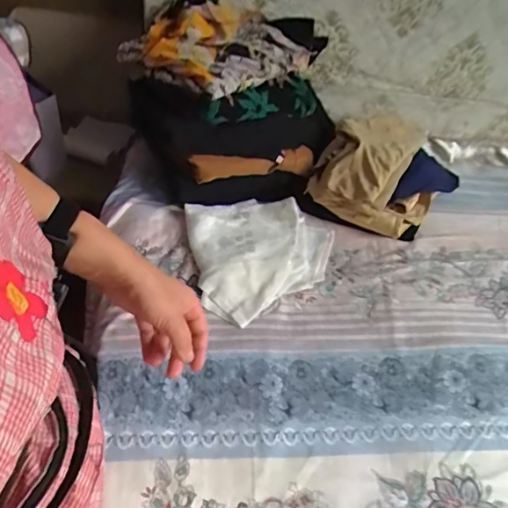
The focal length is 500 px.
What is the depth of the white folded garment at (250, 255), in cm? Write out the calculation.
Edges: (187, 234), (334, 234)
Physical span ≈ 27.4 cm
Apparent span = 334 - 187 = 147 px
Distance from the camera = focal length × physical span / apparent span = 500 × 27.4 / 147 = 93.2 cm
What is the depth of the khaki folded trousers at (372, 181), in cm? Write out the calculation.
Edges: (323, 151), (431, 202)
Physical span ≈ 24.8 cm
Apparent span = √((431 - 323)² + (202 - 151)²) = 119 px
Distance from the camera = focal length × physical span / apparent span = 500 × 24.8 / 119 = 104.2 cm
